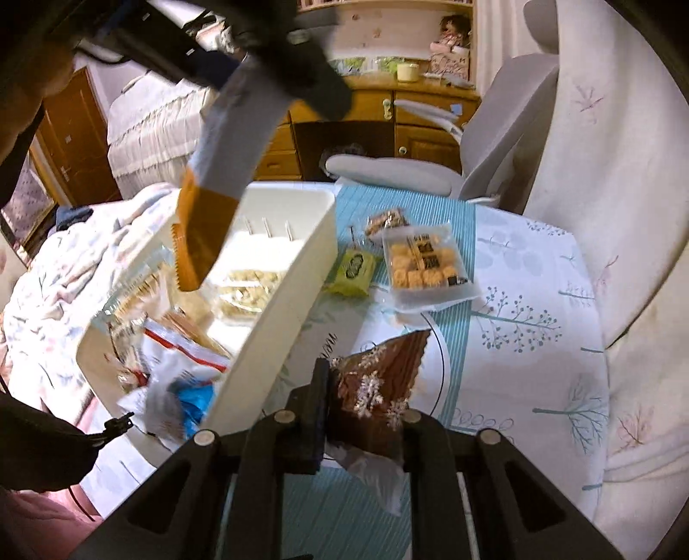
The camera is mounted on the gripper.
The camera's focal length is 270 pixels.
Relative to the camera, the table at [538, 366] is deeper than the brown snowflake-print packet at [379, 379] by 135 millimeters.
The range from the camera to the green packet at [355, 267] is 303 millimeters.
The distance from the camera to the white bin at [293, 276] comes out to 226 millimeters.
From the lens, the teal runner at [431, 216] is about 369 millimeters away.
